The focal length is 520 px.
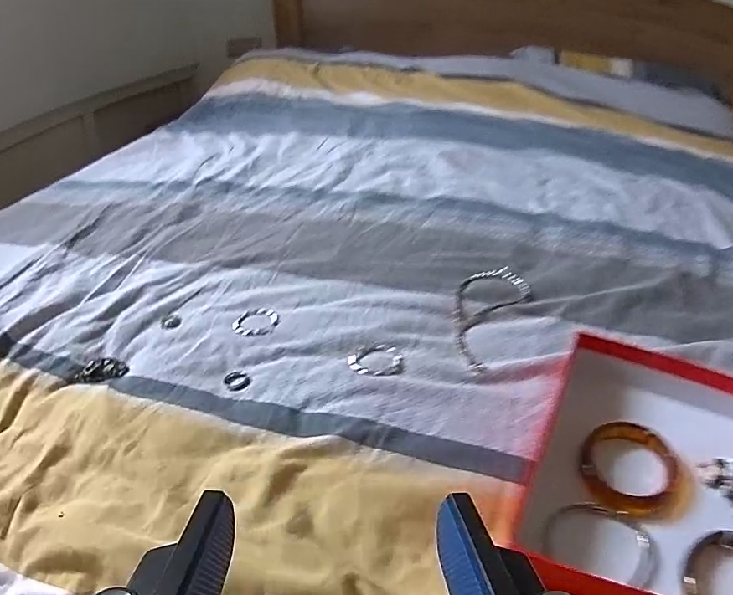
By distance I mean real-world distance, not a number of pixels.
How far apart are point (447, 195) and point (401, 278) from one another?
257mm

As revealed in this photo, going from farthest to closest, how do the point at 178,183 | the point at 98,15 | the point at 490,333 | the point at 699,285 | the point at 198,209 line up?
the point at 98,15 > the point at 178,183 > the point at 198,209 > the point at 699,285 > the point at 490,333

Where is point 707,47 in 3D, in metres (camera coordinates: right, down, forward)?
(1.196, -0.929, 1.374)

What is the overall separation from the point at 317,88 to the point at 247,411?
1.280 meters

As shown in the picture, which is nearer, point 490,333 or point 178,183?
point 490,333

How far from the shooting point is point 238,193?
76.4 cm

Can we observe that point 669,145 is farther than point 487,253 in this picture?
Yes

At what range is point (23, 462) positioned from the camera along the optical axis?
1.052ft

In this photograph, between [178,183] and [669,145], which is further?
[669,145]

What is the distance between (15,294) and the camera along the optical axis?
52.7cm

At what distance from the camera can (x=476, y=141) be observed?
3.320 ft

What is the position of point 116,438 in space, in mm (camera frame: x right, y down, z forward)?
(-186, 101, 342)

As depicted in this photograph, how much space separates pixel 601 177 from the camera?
2.739ft

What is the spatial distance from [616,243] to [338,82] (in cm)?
110.7

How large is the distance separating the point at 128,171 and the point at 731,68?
1.912 m

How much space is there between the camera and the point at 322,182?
0.796m

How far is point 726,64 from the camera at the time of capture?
53.92 inches

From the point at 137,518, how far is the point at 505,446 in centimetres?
25.2

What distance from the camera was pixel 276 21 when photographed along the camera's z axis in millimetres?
1864

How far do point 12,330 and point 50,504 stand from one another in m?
0.253

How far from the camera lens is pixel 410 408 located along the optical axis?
0.371 metres

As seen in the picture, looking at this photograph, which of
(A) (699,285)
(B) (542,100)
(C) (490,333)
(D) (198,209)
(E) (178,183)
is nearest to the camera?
(C) (490,333)

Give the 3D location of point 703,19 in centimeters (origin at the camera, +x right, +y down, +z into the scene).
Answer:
(117.6, -102.2, 133.3)
